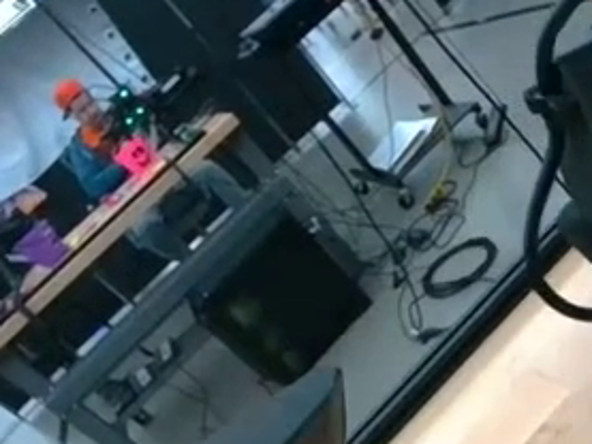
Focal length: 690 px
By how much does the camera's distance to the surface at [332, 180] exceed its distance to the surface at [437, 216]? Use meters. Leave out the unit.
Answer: 0.55
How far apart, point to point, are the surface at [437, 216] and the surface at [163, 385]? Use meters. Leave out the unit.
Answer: 1.40
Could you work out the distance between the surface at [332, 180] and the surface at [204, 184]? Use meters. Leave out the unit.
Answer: 0.80
